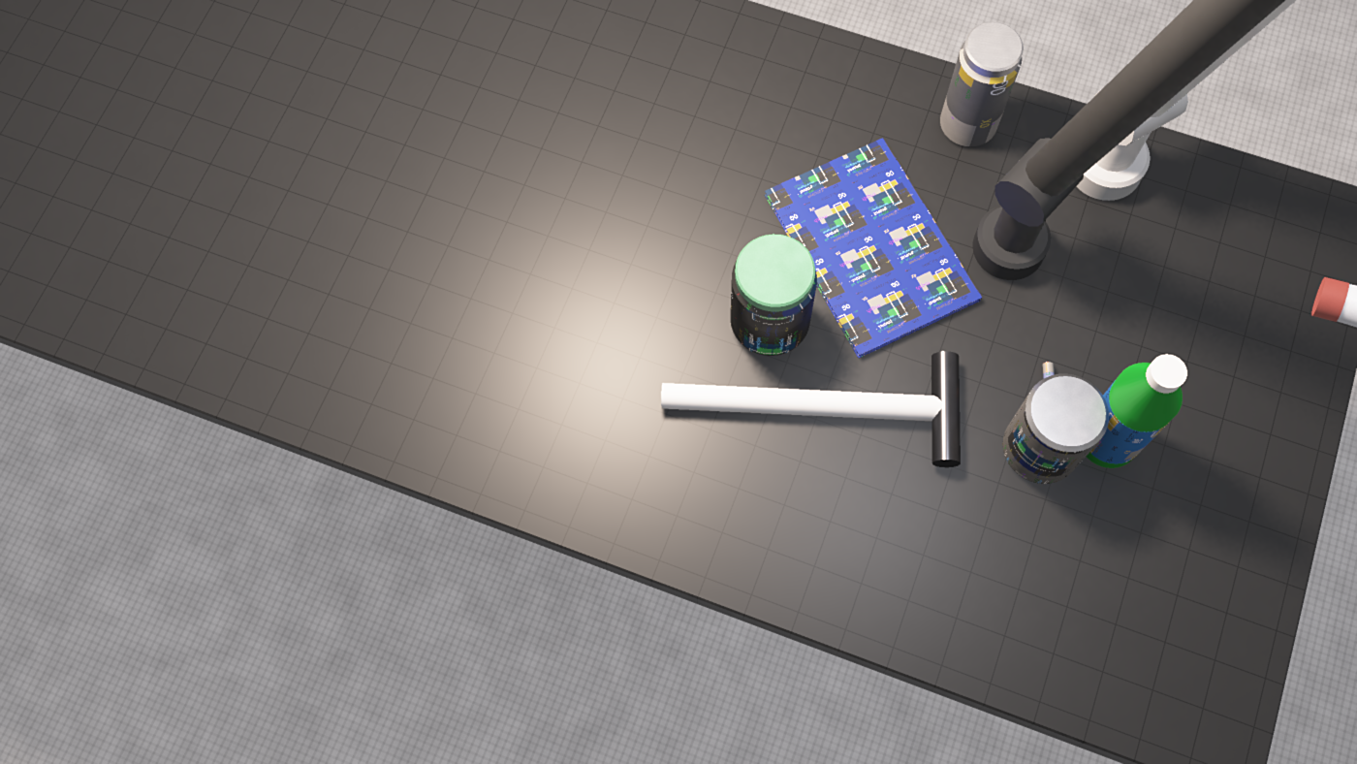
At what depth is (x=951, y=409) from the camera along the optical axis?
1.31 m

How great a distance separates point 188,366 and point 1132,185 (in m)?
0.97

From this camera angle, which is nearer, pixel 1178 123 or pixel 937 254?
pixel 937 254

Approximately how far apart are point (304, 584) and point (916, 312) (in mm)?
1249

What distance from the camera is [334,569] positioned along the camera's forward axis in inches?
86.79

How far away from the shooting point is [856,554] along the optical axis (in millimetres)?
1287

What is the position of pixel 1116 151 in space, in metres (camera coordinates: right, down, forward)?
(0.433, -0.228, 1.348)

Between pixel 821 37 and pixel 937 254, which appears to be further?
pixel 821 37

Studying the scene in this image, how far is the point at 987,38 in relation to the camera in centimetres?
131.2

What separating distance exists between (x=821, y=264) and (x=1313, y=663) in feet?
4.10

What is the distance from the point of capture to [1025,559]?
1.28 meters

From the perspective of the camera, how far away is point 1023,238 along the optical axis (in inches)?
52.00

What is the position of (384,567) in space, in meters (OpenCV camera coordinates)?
(-0.475, 0.300, 2.204)

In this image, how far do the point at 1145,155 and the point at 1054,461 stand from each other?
1.194 ft

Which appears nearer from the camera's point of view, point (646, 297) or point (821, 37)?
point (646, 297)

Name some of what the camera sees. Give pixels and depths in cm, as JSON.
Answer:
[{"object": "hammer", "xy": [843, 404], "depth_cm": 131.3}, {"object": "bottle", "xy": [1139, 409], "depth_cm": 118.1}]

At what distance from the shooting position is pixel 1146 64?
3.309 ft

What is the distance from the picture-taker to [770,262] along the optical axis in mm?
1260
